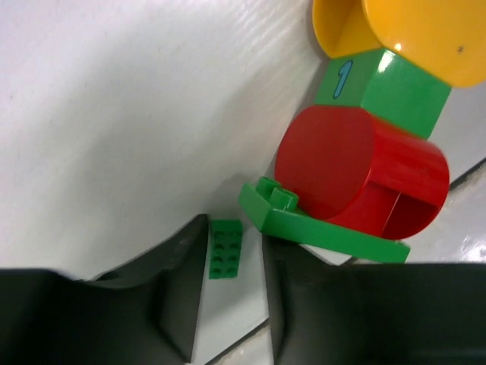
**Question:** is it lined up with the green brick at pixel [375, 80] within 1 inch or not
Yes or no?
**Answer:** no

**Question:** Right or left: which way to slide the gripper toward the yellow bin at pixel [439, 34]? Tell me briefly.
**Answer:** Going by the photo, right.

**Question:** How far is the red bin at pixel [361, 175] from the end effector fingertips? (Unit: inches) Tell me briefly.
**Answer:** I'd put it at 3.1 inches.

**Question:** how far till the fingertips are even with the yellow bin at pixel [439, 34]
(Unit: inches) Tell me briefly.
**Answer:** Looks like 0.5 inches.

